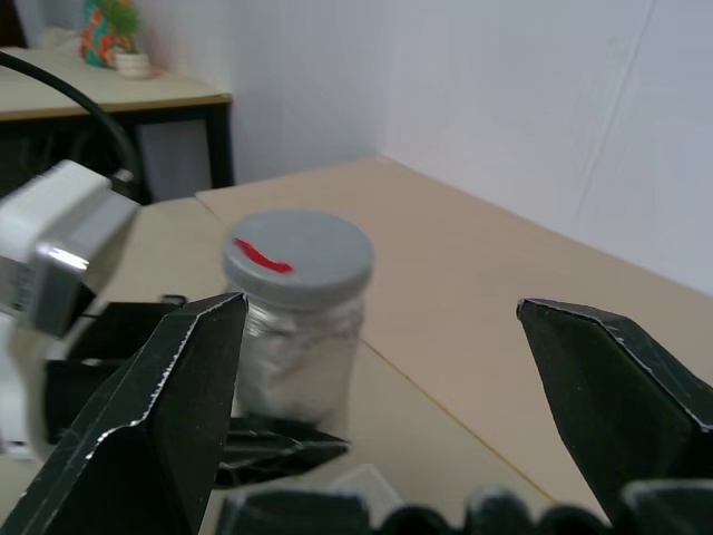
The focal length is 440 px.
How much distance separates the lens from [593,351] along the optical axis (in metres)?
0.07

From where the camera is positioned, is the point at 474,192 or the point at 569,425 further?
the point at 474,192

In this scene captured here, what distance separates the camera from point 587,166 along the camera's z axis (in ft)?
1.95

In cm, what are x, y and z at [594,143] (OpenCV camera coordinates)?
(32.3, -16.5, 57.8)

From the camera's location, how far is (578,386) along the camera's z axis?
7.9 centimetres

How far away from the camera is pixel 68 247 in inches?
4.86

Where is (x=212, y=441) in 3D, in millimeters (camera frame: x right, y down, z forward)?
(-24, 30, 76)

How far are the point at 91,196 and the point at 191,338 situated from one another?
9.4 centimetres

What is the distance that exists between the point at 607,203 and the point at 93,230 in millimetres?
623

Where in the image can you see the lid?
(299, 259)

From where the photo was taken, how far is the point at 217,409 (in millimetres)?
79

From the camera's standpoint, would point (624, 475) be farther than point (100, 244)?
No

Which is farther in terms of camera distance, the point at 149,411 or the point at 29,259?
the point at 29,259

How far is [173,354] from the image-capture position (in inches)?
2.62

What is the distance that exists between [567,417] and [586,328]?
0.02 metres

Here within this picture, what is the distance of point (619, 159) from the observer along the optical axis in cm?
55.9

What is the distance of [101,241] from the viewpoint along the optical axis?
131 mm

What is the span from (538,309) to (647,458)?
0.115ft
